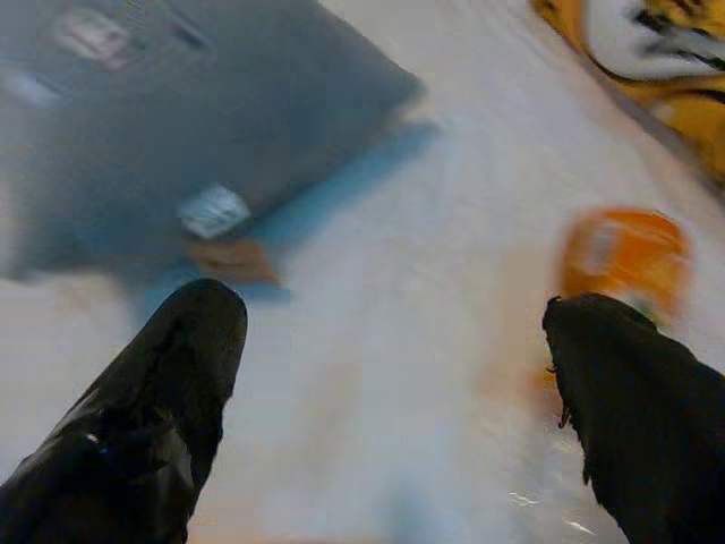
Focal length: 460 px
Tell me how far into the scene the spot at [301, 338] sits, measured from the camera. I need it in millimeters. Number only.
259
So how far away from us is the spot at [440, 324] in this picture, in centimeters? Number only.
25.2
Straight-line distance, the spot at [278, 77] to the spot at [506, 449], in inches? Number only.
8.8
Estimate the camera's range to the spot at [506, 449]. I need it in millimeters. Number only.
207
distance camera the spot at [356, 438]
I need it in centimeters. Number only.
21.9
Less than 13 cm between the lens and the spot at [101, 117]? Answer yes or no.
No.
